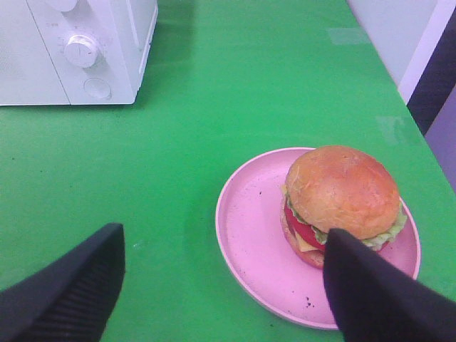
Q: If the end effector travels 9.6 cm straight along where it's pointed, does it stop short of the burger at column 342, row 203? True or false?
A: true
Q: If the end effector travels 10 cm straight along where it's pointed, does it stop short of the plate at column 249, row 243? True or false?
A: true
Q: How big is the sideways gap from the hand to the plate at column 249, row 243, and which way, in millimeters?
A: right: 28
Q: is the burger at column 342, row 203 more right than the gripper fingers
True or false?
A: true
